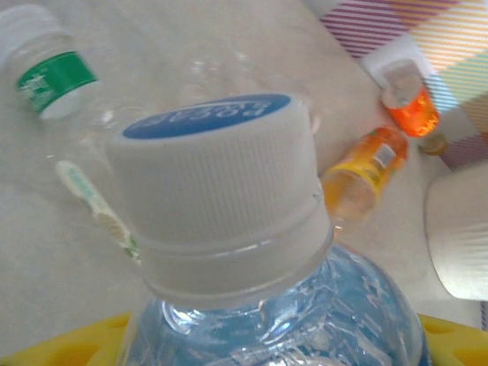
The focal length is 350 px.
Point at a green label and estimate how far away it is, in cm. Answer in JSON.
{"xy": [63, 72], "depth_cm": 18.0}
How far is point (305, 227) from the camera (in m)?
0.069
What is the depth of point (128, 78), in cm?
25.4
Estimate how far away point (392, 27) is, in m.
0.457
